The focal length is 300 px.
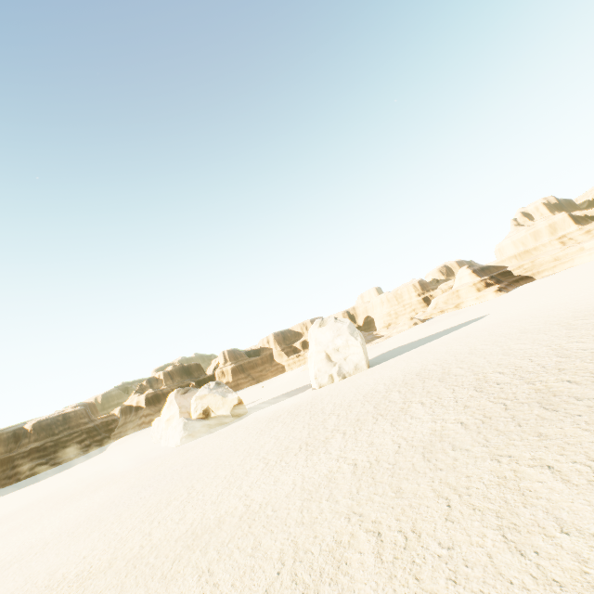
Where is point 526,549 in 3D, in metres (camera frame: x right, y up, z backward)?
(3.43, -3.78, -4.44)

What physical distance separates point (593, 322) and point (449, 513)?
15.8m

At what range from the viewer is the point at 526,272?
74.6m

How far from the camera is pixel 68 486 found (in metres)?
31.8

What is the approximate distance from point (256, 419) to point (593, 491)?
24713mm

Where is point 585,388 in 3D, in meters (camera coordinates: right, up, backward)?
(8.43, -2.67, -8.69)

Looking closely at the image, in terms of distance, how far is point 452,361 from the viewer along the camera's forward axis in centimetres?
1919

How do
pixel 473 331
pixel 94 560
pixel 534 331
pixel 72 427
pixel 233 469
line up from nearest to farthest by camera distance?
1. pixel 94 560
2. pixel 233 469
3. pixel 534 331
4. pixel 473 331
5. pixel 72 427

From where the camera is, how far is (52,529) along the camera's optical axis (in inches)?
650

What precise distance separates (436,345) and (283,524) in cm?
2536

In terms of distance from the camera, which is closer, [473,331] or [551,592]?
[551,592]

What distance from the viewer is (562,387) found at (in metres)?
9.30

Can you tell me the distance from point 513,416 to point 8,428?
4179 inches

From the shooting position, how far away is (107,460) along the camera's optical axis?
1710 inches

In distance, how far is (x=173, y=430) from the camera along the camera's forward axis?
30922mm

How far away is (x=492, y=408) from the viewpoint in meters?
9.77

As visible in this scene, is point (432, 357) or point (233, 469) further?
point (432, 357)

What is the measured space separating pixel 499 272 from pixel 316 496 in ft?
292

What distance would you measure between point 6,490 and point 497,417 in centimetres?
8429

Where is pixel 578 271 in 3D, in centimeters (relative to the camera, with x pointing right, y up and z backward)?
(4745, 430, -5003)

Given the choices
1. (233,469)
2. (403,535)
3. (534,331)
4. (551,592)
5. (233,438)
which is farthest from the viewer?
(233,438)

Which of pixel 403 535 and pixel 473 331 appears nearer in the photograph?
pixel 403 535

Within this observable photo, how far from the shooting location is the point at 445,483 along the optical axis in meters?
6.81
